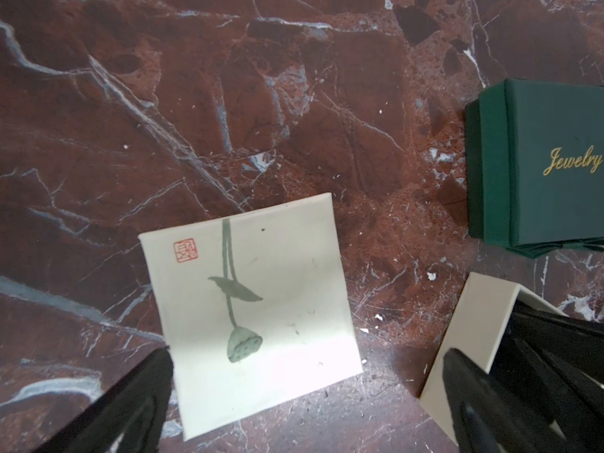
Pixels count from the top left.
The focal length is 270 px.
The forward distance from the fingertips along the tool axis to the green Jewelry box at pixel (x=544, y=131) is 0.087 m.
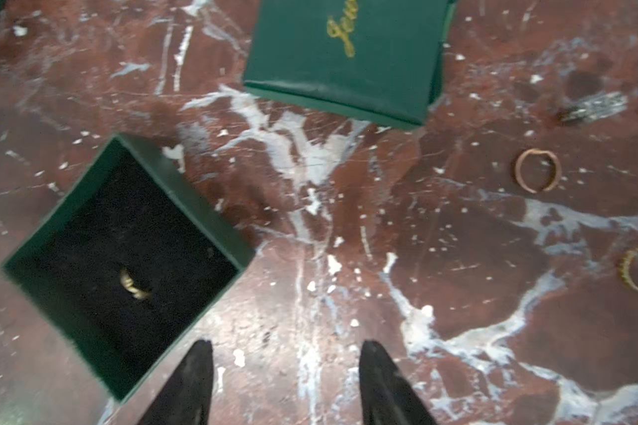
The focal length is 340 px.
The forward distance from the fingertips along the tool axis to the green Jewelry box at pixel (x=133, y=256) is 0.067 m.
